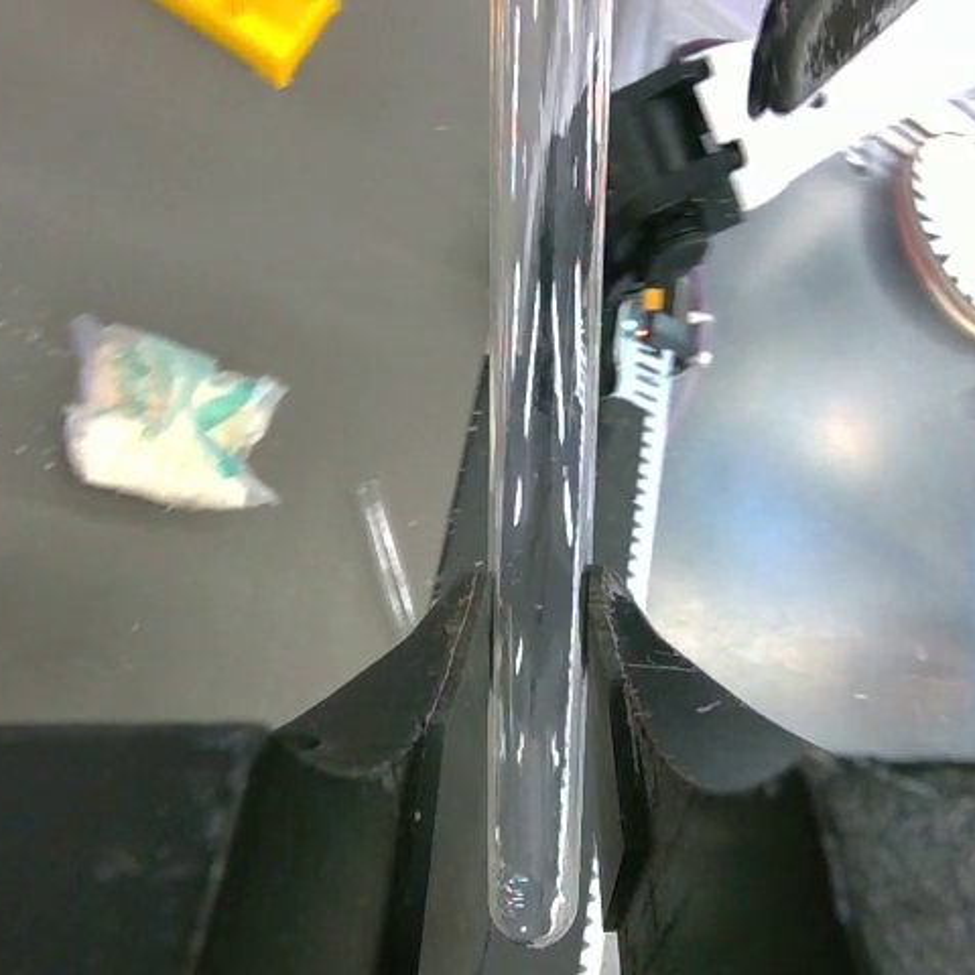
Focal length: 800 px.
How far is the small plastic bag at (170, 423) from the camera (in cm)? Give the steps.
Physical size ≈ 6.9 cm
Edges: (150, 501), (191, 350)
Size in the image = √((191 − 150)² + (501 − 350)²) = 156 px
Depth = focal length × physical size / size in the image = 800 × 6.9 / 156 = 35.4 cm
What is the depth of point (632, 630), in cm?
11.0
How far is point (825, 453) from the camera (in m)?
0.587
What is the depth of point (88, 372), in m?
0.353
